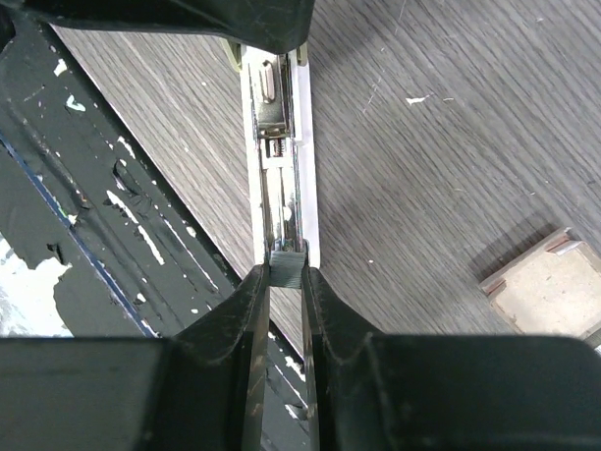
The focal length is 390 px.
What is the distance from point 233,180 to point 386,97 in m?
0.079

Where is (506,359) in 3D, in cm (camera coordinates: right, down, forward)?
(1.8, 1.2, 3.4)

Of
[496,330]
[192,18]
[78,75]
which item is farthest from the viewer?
[78,75]

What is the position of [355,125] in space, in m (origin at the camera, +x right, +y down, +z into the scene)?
(0.024, -0.044, 0.169)

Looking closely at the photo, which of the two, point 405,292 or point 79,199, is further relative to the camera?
point 79,199

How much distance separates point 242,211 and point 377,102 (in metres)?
0.080

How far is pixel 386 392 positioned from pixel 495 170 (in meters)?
0.149

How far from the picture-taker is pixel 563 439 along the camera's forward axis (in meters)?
0.030

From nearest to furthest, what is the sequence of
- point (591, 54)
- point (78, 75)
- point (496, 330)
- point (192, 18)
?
1. point (192, 18)
2. point (591, 54)
3. point (496, 330)
4. point (78, 75)

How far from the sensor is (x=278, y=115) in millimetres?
152

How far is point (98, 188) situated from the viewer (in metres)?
0.206

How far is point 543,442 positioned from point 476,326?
0.153 m

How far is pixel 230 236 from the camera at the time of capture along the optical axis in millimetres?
191

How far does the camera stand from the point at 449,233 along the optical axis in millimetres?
166

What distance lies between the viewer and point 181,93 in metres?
0.187

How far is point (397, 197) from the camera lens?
0.169 meters

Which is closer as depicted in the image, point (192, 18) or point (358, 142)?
point (192, 18)

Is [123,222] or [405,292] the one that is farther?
[123,222]

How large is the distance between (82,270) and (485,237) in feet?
0.681

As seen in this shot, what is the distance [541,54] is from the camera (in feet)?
0.488

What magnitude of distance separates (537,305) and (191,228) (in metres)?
0.161

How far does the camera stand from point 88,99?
20.0 centimetres

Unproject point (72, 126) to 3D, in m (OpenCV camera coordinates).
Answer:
(-0.124, -0.054, 0.205)
